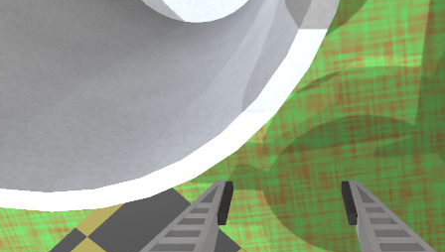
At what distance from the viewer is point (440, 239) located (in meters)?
0.14

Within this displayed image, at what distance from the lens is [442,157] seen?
0.422 ft

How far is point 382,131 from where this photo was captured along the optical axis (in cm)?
12.9

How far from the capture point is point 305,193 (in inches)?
5.73

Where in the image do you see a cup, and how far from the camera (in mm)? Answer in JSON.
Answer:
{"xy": [92, 9], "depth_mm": 104}

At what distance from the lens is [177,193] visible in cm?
15.6

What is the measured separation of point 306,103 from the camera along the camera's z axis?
13.1 centimetres

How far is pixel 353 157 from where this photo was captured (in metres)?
0.14

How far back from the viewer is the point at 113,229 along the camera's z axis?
16.9cm
